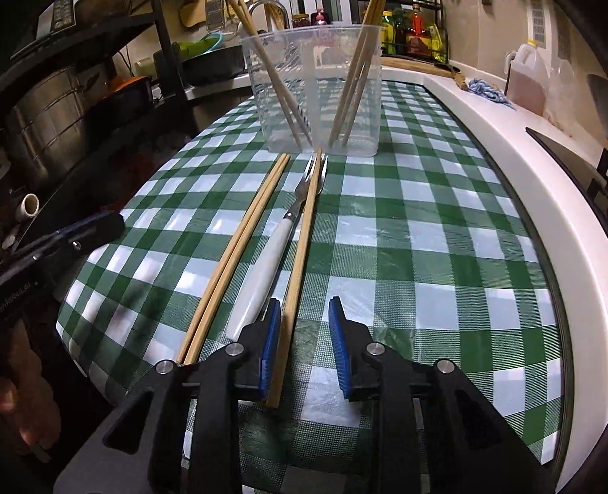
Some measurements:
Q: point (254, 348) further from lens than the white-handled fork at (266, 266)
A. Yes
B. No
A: B
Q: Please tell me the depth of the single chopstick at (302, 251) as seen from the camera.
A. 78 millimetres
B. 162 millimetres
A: B
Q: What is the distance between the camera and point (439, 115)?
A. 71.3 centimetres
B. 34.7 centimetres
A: B
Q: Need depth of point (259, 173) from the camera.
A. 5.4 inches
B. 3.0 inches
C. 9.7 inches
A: C
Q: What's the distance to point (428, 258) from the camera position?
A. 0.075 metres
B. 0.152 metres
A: B
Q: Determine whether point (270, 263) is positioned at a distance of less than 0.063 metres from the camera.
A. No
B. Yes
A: A
